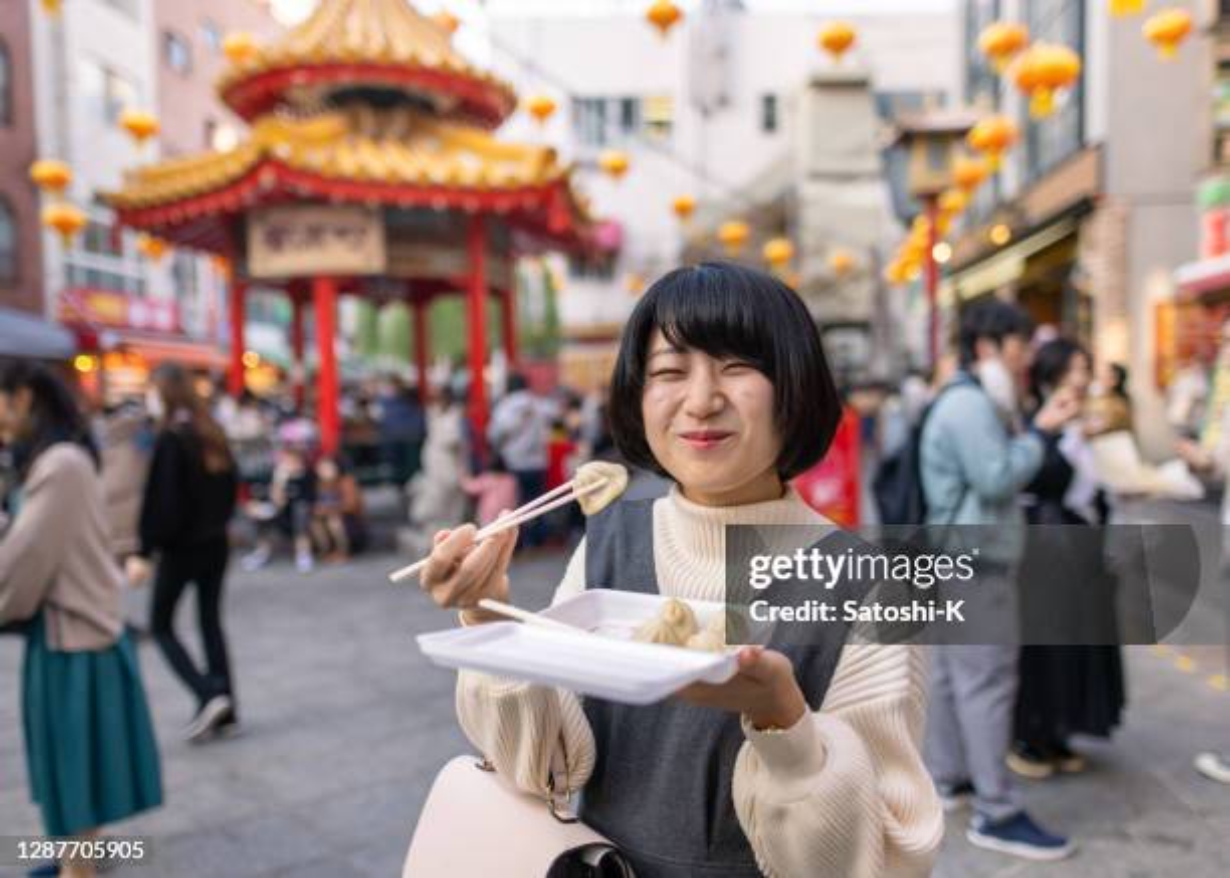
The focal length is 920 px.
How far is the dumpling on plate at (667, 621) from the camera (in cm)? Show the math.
Opposite edges: (636, 630), (699, 630)
Real size: about 7.5 cm
Apparent size = 699 - 636 = 63 px
Depth = focal length * real size / apparent size = 920 * 7.5 / 63 = 109.5 cm
